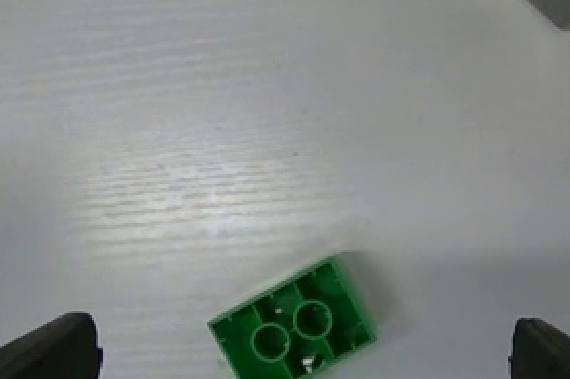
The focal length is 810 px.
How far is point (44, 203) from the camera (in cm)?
29.3
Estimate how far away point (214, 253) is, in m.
0.288
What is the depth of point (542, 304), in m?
0.279
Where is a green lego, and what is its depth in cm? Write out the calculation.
Position in the image: (306, 322)
Edges: (231, 365), (357, 296)
Apparent span = sqrt((357 - 231)^2 + (365 - 296)^2) = 144 px
Physical span: about 4.8 cm
Depth = focal length * physical span / apparent span = 810 * 4.8 / 144 = 27.0 cm
